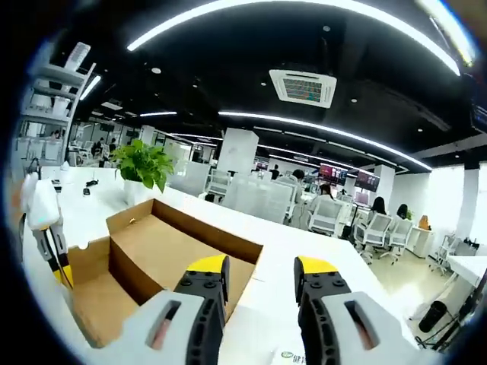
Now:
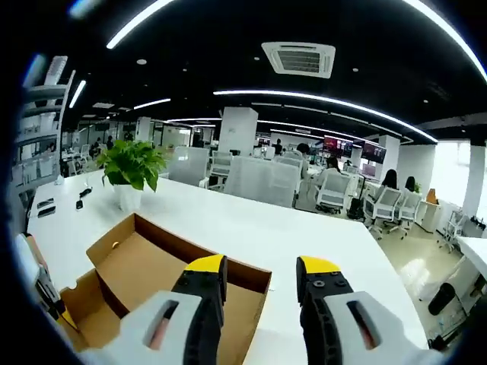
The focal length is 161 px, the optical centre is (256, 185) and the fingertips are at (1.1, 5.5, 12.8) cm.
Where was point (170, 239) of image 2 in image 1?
[186, 220]
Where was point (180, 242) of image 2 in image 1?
[196, 222]
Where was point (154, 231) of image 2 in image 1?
[171, 213]
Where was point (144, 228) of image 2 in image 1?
[161, 211]
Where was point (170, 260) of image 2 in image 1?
[184, 239]
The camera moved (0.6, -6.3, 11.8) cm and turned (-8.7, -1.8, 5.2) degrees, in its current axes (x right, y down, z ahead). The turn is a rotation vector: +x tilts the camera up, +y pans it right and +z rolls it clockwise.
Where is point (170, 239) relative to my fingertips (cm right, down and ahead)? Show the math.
Match in image 1: (186, 220)
Lens distortion: too large to triangulate
Depth by eye: about 23.5 cm
Right of the camera: about -14.8 cm
Down from the camera: about 9.3 cm
From the fingertips = (right, down, depth) - fingertips = (-14.8, 9.3, 23.5) - (1.1, 5.5, 12.8) = (-15.9, 3.8, 10.7) cm
Would the fingertips close on that exact spot? no
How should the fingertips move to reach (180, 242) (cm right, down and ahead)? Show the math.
Match in image 1: (196, 222)
Lens distortion: too large to triangulate
Depth by eye: about 23.0 cm
Right of the camera: about -12.4 cm
Down from the camera: about 9.3 cm
From the fingertips = (right, down, depth) - fingertips = (-12.4, 9.3, 23.0) - (1.1, 5.5, 12.8) = (-13.5, 3.8, 10.2) cm
Would the fingertips close on that exact spot? no
